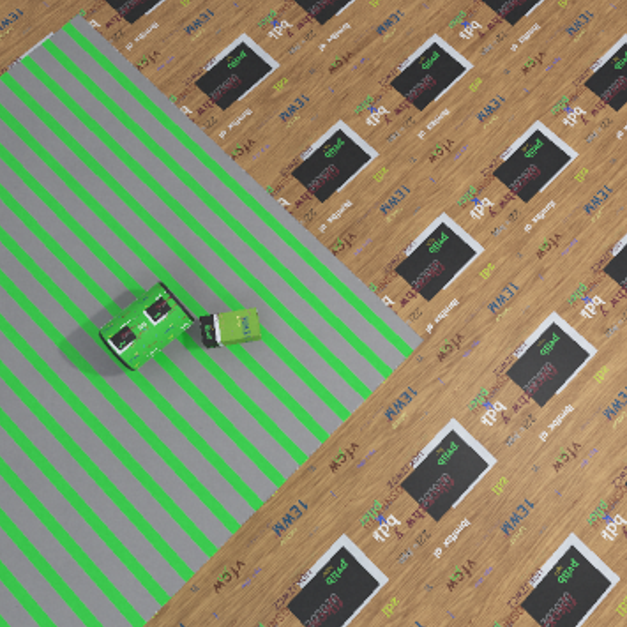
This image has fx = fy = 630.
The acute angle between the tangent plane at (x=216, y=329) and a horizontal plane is 0 degrees.
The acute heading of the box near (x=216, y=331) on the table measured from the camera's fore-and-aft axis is 84 degrees.
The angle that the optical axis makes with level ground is 76 degrees.
